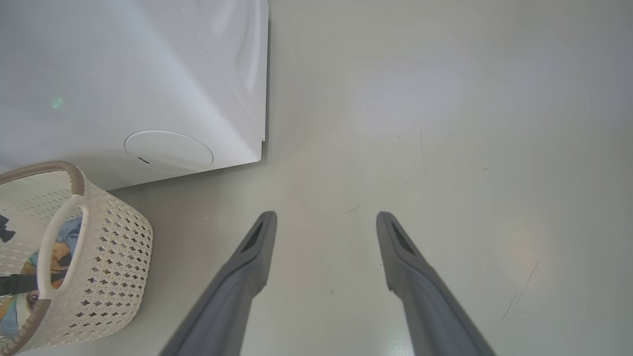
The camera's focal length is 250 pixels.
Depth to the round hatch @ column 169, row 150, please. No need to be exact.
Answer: 34 cm
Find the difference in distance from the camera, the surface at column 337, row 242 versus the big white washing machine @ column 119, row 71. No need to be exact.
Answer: 10 cm
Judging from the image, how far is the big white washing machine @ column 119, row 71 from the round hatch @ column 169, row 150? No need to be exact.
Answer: 13 cm
